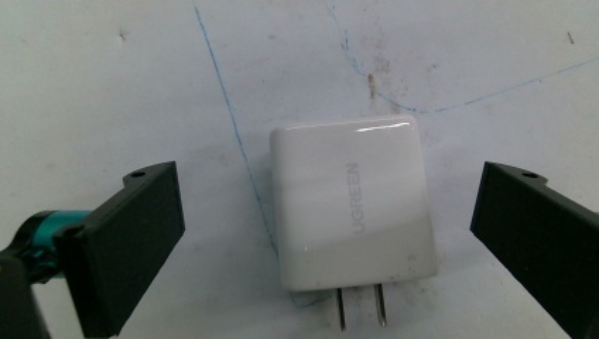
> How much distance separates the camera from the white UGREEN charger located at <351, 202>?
9.1 centimetres
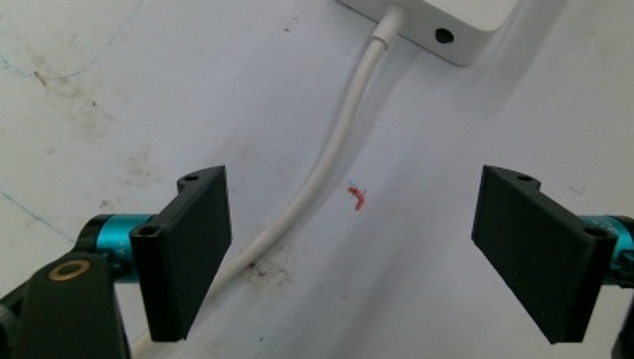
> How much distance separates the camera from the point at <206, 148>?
17.2 centimetres
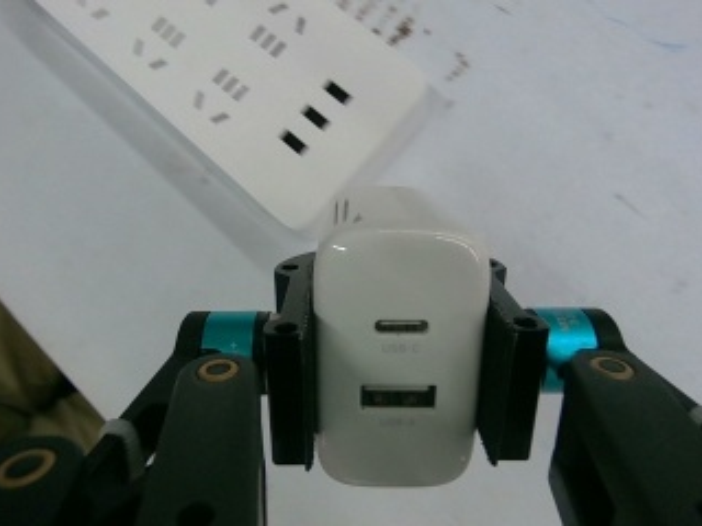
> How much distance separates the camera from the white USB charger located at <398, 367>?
8.7 centimetres
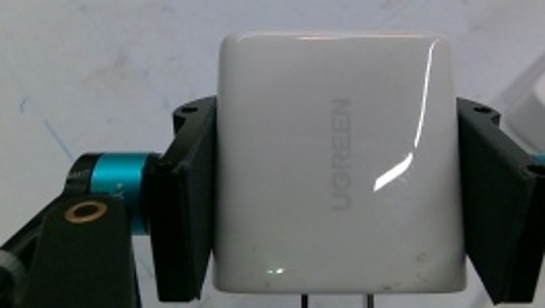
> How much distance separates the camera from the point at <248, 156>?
9.2 centimetres
